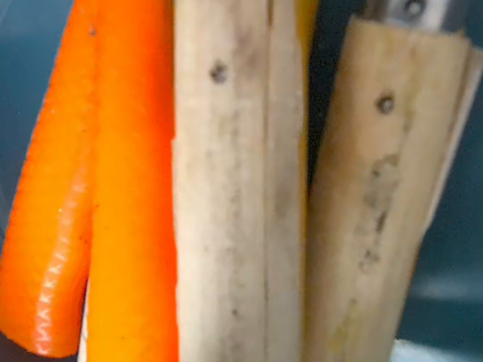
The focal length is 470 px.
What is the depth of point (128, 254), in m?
0.092
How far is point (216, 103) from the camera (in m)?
0.069
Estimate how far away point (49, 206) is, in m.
0.127
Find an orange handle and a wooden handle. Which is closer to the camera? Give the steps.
Orange handle: pixel (48, 235), depth ≈ 12.9 cm
Wooden handle: pixel (239, 49), depth ≈ 6.6 cm
Depths: 6.6 < 12.9
Closer to the camera: wooden handle
